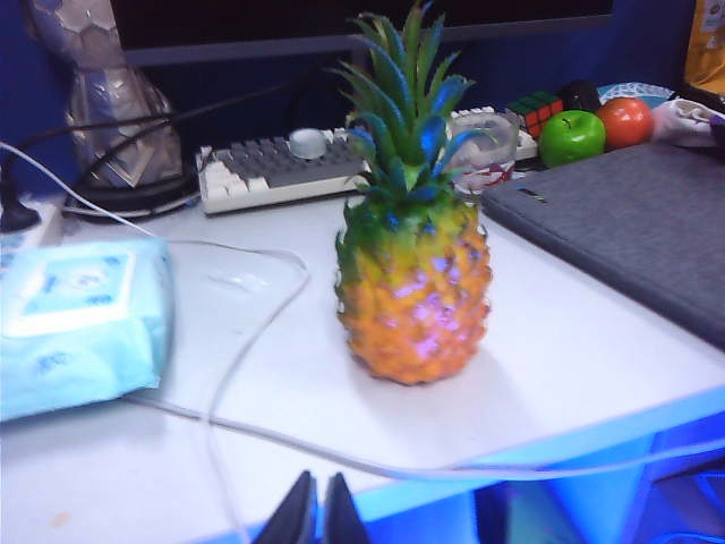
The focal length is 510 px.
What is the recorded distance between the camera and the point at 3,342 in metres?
0.317

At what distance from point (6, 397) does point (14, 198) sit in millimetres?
311

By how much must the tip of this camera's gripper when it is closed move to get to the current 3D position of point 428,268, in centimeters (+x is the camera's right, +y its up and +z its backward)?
(4.2, 4.1, -19.9)

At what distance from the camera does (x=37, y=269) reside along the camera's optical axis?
403mm

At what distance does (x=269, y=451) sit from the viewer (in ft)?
0.994

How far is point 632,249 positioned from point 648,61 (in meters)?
0.582

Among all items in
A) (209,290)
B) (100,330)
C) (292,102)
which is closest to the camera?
(100,330)

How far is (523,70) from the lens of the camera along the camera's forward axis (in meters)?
0.817

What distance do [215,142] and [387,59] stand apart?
539 millimetres

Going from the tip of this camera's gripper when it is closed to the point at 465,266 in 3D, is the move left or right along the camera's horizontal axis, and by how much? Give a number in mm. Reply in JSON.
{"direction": "right", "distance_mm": 64}

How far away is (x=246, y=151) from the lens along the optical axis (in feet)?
2.247

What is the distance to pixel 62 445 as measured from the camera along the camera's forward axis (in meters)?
0.315

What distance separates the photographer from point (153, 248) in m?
0.449

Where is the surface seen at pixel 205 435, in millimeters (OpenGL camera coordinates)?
(-102, -99, -316)

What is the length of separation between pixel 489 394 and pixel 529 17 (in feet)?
1.753

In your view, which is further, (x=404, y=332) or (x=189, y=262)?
(x=189, y=262)

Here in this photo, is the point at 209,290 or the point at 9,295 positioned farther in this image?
the point at 209,290

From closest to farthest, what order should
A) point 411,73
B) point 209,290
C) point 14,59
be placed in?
point 411,73, point 209,290, point 14,59

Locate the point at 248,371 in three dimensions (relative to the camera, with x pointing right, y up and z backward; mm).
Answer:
(-88, -70, -368)

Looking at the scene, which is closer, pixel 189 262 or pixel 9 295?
pixel 9 295

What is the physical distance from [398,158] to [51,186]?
1.830 feet

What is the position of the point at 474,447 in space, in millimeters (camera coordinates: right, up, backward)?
(59, -101, -300)

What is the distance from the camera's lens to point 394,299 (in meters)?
0.300

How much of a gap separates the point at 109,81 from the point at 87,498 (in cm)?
47.1

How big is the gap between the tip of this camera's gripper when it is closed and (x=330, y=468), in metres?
0.209

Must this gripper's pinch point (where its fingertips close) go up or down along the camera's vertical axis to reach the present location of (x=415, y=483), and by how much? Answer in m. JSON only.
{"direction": "down", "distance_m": 0.077}

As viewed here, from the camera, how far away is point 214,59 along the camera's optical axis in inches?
22.35
